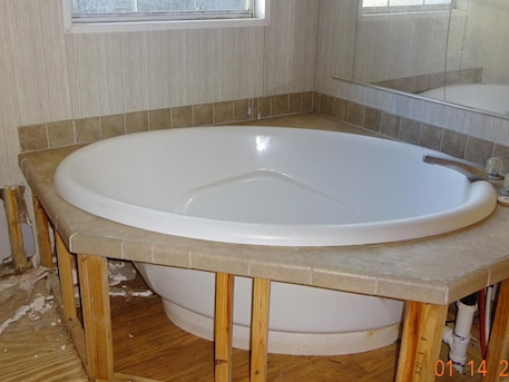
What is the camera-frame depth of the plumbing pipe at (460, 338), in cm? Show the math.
Opposite edges: (476, 293), (459, 373)
True size across the view ~ 27.6 cm
Size in the image = sqrt((476 - 459)**2 + (373 - 293)**2) = 82 px
Focal length ~ 510 px
Distance = focal length * true size / size in the image = 510 * 27.6 / 82 = 171.7 cm
